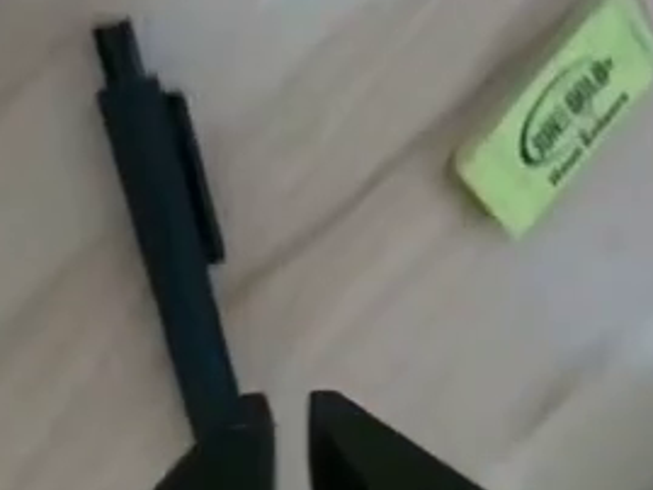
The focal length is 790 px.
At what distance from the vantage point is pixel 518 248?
0.161m

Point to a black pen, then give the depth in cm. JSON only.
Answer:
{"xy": [166, 234], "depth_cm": 12.6}

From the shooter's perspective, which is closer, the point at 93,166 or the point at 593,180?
the point at 93,166

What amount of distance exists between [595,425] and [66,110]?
0.421 ft

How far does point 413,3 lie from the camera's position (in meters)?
0.143

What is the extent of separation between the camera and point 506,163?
151mm

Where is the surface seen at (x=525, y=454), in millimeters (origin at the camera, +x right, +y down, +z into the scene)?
(41, 44, 170)

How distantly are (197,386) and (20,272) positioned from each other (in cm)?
3.5

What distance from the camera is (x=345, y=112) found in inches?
5.54

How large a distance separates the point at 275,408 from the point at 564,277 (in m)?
0.066

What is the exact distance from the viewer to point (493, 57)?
0.152 m

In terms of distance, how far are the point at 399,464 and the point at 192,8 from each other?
0.266 feet

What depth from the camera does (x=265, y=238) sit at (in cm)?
13.8

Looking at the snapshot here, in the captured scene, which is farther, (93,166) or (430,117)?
(430,117)

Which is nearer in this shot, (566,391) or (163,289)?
(163,289)

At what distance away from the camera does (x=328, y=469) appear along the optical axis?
3.59 inches

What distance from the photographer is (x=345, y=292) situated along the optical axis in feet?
0.480

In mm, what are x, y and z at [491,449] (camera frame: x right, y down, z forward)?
(33, 42, 166)
